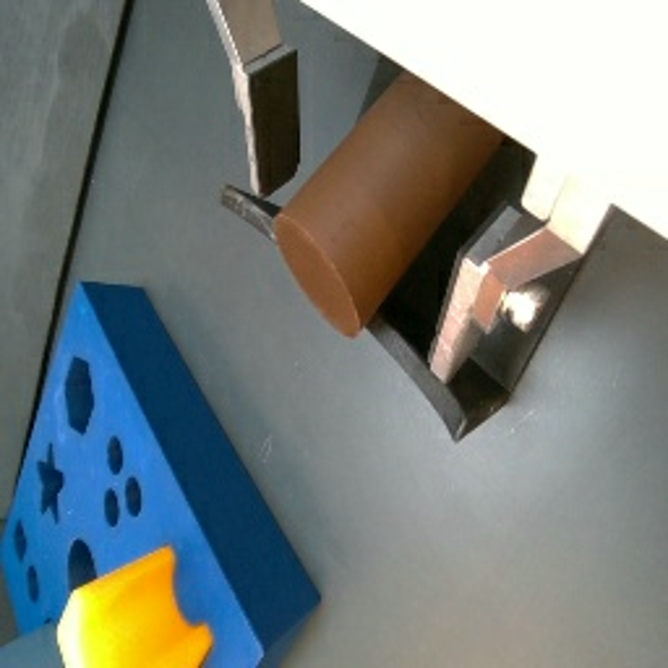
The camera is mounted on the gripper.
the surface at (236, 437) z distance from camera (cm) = 27.1
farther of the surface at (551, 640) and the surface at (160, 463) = surface at (160, 463)
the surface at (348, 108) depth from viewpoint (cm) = 22.5
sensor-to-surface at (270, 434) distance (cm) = 25.4
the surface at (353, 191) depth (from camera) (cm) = 12.4
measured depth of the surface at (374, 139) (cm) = 12.9
